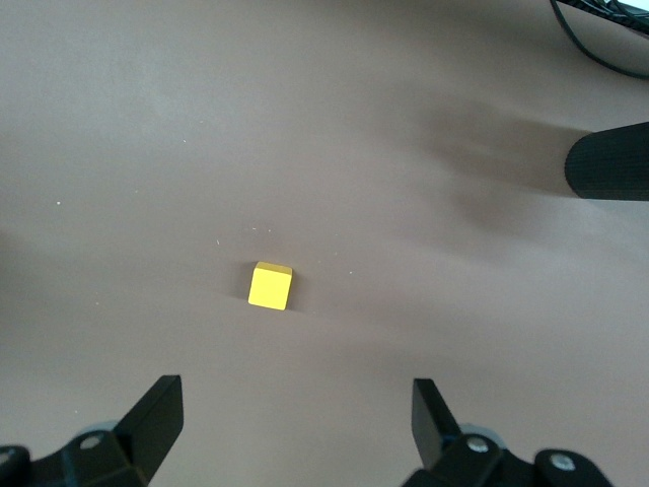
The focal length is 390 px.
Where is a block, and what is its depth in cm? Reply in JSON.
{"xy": [271, 287], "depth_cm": 51.6}
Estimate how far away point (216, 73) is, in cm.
51.6
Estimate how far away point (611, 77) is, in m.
0.55
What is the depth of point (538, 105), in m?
0.55
